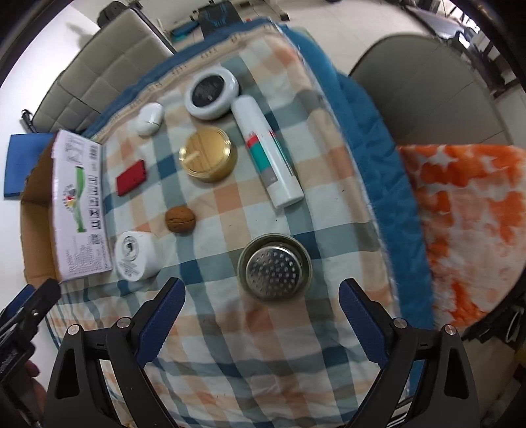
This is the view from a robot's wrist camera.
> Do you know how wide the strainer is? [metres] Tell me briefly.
Around 0.074 meters, I'd say.
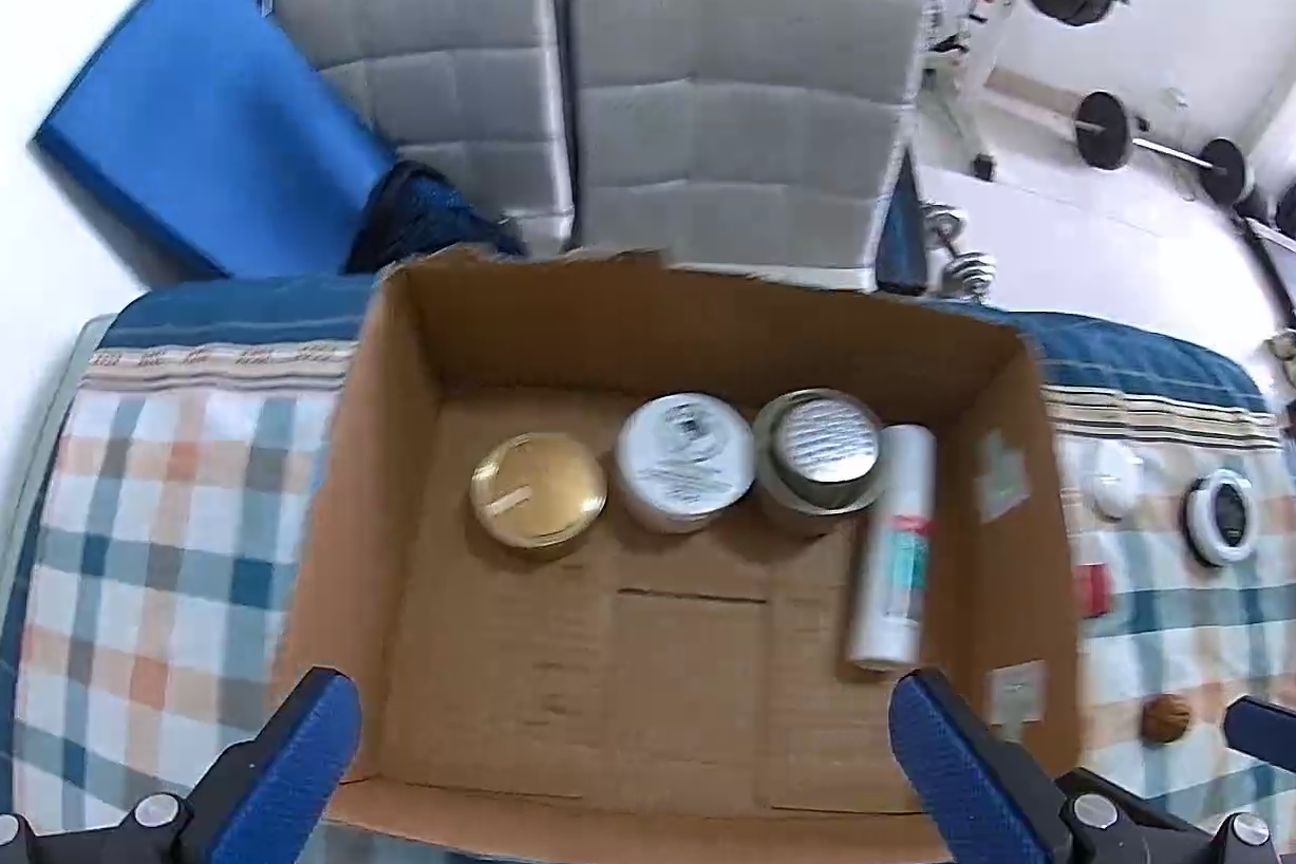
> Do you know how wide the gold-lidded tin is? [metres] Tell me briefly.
Around 0.071 meters, I'd say.
